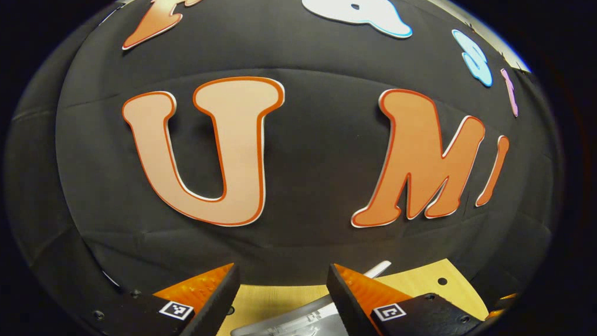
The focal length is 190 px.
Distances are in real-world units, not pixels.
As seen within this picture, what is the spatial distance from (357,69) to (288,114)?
151 millimetres

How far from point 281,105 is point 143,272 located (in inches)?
29.91

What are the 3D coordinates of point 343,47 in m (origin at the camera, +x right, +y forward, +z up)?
(0.082, 0.253, 0.236)

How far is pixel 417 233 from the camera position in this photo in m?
0.447

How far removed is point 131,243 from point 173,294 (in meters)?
0.529

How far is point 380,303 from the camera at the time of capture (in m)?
0.068

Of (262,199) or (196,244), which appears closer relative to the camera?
(262,199)

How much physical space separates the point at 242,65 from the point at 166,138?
0.200 m

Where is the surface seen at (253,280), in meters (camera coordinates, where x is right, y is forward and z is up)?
(-0.138, 0.490, -0.408)

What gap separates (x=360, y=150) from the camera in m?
0.321

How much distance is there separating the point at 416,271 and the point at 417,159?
0.689 m

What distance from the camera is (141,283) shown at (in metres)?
0.392

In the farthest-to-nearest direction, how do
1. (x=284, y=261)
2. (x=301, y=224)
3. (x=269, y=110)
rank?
(x=284, y=261) > (x=301, y=224) > (x=269, y=110)

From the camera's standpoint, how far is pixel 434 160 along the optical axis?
0.341m

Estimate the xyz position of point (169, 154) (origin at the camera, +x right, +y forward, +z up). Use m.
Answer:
(-0.240, 0.295, 0.035)

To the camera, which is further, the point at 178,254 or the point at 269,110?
the point at 178,254

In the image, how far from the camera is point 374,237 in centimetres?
42.2

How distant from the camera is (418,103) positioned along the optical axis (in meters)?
0.294

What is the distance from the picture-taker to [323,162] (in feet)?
1.054

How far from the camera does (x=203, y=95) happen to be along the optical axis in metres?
0.246

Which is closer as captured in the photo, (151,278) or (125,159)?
(125,159)

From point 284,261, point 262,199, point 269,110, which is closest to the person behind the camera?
point 269,110

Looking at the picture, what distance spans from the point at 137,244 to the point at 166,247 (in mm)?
103
